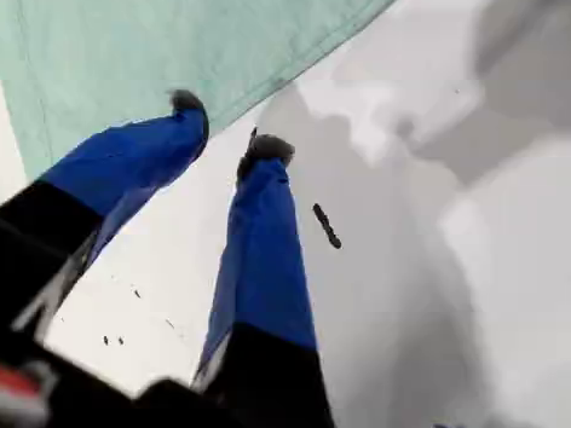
[request] the surface at x=399, y=252 or the surface at x=183, y=215 nearer to camera
[reply] the surface at x=399, y=252
[request] the surface at x=359, y=362 or the surface at x=85, y=342 nearer to camera
[reply] the surface at x=359, y=362
[request] the surface at x=185, y=226 or the surface at x=6, y=183 nearer to camera
[reply] the surface at x=185, y=226
[request] What's the distance between the surface at x=136, y=225 and the surface at x=399, y=252? Write numbers in words.
[reply] eleven centimetres
[request] Say the depth of the surface at x=136, y=225. Write numbers in words.
[reply] twenty-four centimetres
[request] how far the surface at x=85, y=342 from the surface at x=183, y=215
Write numbers in words.
[reply] eight centimetres
[request] How far from the surface at x=359, y=362 is the surface at x=185, y=226? Write numbers in words.
[reply] eight centimetres
